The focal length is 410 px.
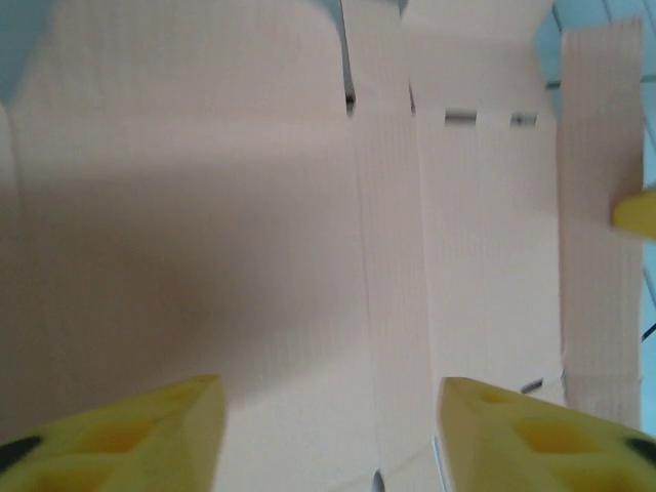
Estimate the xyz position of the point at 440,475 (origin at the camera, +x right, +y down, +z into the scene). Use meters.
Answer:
(0.051, 0.102, 0.181)

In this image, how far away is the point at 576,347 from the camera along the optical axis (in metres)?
0.247

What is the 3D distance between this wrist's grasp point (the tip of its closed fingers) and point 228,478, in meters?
0.063

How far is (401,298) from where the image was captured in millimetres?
185

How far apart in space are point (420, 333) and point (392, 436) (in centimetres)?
4.7

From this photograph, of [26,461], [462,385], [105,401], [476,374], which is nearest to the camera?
[26,461]

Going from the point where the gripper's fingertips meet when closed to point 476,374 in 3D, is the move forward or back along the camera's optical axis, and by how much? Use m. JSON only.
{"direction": "forward", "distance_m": 0.113}

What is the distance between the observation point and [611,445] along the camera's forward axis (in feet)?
0.204

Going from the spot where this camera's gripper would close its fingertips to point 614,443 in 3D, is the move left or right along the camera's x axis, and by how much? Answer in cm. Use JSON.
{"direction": "right", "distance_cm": 4.4}

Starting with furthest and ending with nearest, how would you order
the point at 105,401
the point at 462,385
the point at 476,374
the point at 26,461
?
the point at 476,374 → the point at 105,401 → the point at 462,385 → the point at 26,461

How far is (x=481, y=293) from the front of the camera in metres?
0.214

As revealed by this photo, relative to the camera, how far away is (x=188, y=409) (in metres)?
0.075

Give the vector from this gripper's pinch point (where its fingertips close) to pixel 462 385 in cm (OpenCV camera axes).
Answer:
(2.7, -0.5, -0.9)

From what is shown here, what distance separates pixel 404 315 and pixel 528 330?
0.310ft

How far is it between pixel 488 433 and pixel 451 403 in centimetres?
1.7

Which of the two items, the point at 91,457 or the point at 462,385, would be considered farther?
the point at 462,385

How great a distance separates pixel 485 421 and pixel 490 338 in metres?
0.158

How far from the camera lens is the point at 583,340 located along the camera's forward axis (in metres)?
0.245

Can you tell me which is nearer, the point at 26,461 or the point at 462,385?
the point at 26,461

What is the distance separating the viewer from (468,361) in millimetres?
205

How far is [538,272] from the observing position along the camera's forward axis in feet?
0.785

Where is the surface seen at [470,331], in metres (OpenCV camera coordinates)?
(0.074, 0.043, 0.208)

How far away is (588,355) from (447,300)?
11.5 centimetres

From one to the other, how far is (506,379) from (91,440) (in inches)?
8.24

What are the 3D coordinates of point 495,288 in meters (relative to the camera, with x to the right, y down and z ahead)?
(0.093, 0.022, 0.221)

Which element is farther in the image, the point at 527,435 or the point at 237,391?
the point at 237,391

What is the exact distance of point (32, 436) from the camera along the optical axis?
0.214ft
